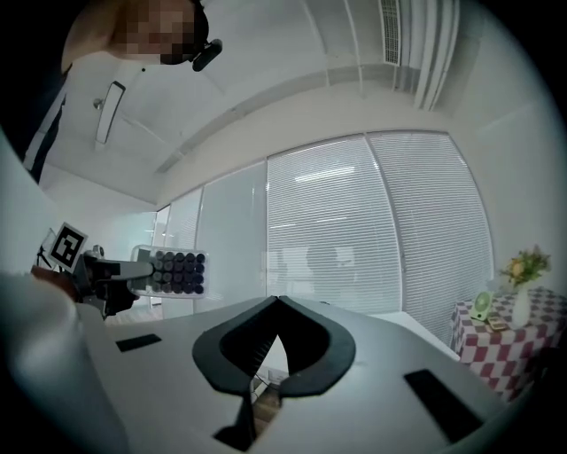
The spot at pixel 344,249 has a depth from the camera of 897 millimeters.
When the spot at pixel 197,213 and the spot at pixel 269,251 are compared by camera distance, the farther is the spot at pixel 197,213.
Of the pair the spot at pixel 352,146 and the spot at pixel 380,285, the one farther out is the spot at pixel 352,146.
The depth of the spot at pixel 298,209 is 1079 millimeters.
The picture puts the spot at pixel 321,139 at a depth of 1122 millimeters.
